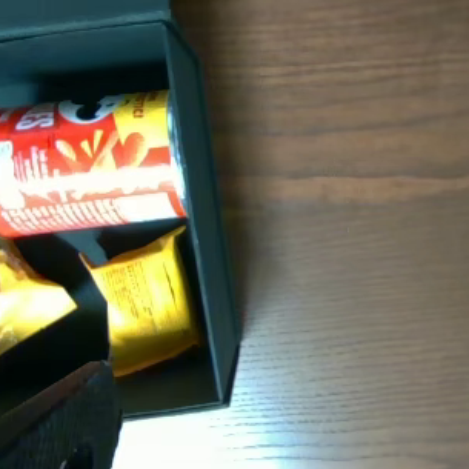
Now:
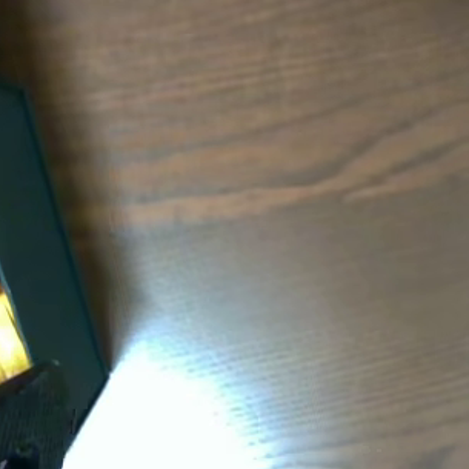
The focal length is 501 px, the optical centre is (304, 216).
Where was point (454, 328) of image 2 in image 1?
out of view
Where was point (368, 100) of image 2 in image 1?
out of view
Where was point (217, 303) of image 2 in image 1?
[351, 285]
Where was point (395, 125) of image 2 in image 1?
out of view
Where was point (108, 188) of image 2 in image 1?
[263, 161]
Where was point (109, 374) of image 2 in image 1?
[241, 343]
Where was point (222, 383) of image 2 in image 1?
[343, 365]
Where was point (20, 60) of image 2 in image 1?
[199, 30]
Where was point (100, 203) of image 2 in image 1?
[254, 175]
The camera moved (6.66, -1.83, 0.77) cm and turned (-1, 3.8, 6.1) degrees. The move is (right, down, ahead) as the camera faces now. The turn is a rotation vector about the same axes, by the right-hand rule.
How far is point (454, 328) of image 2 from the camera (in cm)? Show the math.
In image 1: out of view, so can't triangulate
Depth by eye ≈ 33.6 cm
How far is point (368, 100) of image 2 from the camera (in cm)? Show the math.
In image 1: out of view, so can't triangulate
Depth by eye ≈ 31.0 cm
